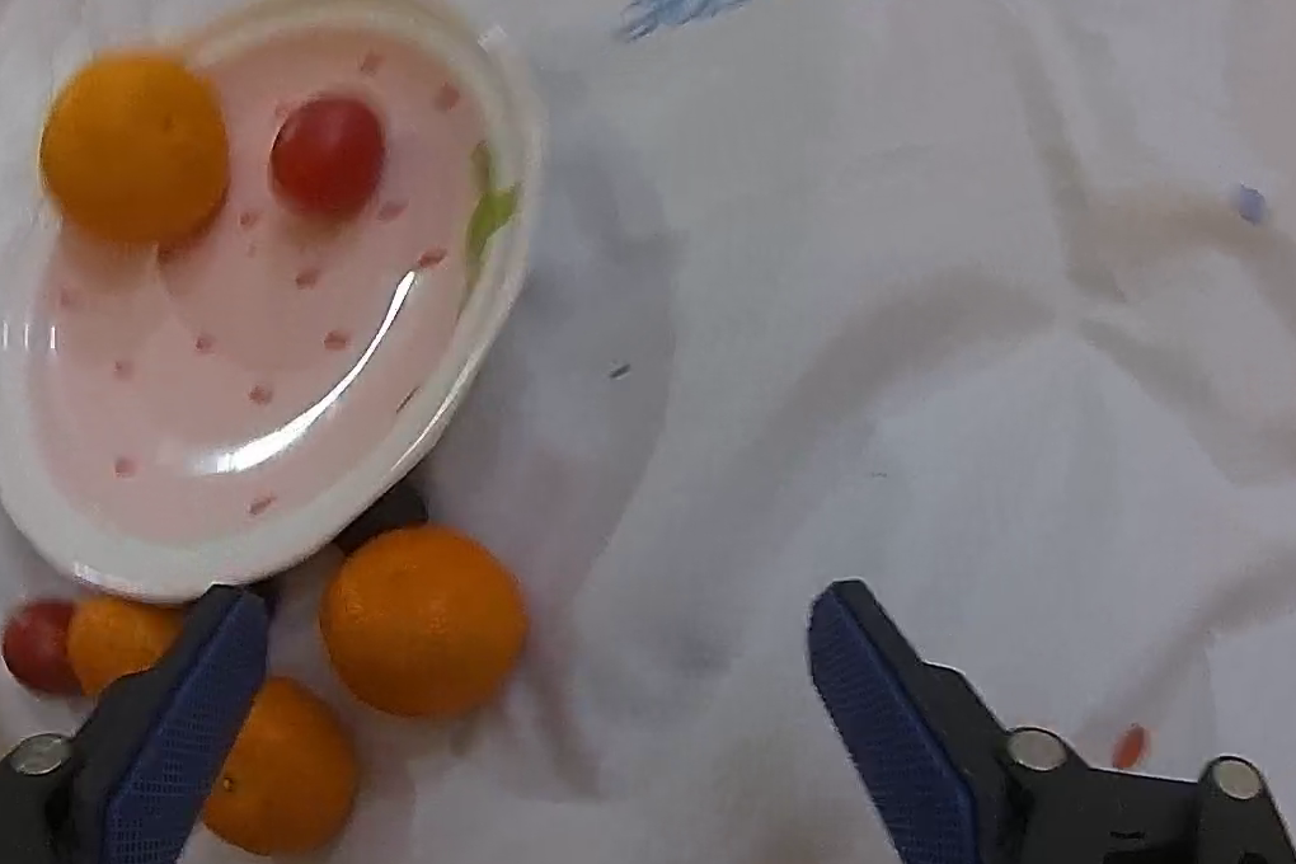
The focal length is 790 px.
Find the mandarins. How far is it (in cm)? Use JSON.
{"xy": [425, 619], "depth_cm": 15.1}
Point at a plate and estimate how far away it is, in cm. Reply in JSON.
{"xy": [164, 555], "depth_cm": 17.8}
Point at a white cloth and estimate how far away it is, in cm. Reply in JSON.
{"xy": [1015, 365], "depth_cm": 15.3}
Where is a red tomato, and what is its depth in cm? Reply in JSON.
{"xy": [40, 644], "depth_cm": 18.1}
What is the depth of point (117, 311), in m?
0.238
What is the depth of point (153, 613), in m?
0.173
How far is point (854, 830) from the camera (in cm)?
12.3
